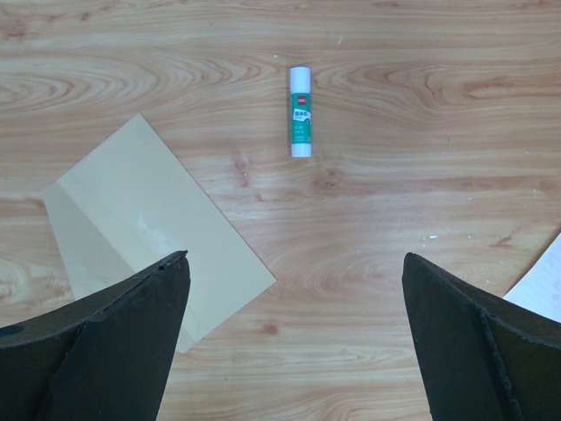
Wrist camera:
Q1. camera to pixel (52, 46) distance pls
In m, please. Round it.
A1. 0.38 metres.

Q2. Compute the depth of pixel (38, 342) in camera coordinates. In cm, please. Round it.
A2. 7 centimetres.

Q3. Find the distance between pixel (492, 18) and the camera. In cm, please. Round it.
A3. 36 centimetres.

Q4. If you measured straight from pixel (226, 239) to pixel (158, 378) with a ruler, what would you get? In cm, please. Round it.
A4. 28 centimetres.

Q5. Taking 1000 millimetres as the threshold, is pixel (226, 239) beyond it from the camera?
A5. No.

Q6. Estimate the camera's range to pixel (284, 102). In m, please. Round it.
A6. 0.38 metres.

